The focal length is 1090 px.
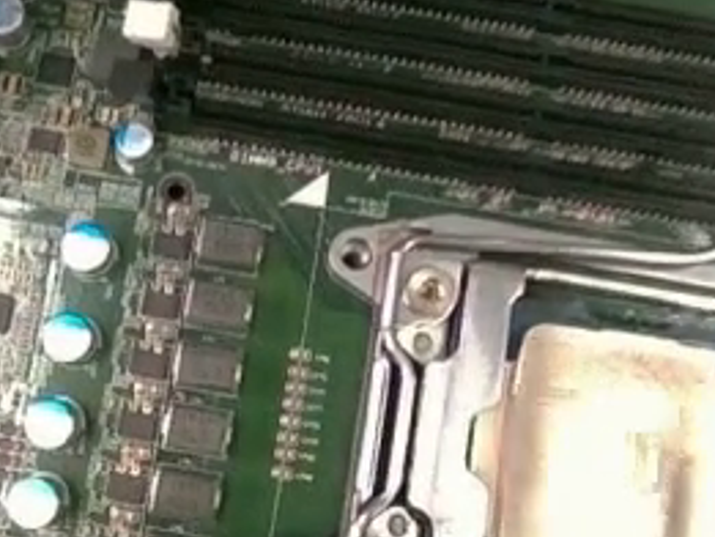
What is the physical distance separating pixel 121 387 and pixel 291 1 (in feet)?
0.242

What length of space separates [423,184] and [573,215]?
1.04 inches

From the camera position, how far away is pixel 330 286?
0.187 metres

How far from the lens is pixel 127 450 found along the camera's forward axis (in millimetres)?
178

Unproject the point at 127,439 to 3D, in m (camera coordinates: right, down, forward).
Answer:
(-0.038, 0.028, 0.179)

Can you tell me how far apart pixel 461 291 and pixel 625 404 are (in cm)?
3.1

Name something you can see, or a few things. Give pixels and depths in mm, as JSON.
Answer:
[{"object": "cpu cover", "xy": [420, 384], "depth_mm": 182}]

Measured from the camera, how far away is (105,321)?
18.1 centimetres

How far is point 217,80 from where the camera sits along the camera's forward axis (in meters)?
0.187

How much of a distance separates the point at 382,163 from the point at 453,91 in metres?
0.018

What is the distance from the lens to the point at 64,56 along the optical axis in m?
0.187

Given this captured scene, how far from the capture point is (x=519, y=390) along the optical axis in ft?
0.596

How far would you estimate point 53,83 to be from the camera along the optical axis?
0.611ft

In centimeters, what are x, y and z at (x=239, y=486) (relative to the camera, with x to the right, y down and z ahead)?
(-2.0, 3.5, 18.1)

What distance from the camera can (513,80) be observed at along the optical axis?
0.195m
